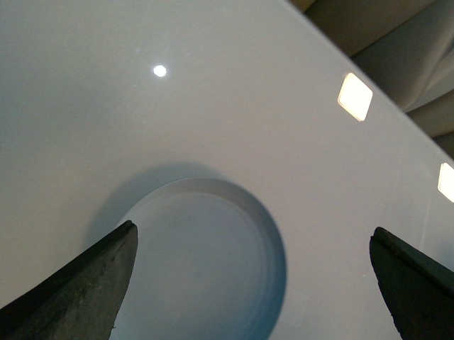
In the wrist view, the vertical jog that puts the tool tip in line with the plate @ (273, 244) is 15.7 cm down.
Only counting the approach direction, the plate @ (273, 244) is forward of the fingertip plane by 15.7 cm.
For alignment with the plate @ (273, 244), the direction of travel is right.
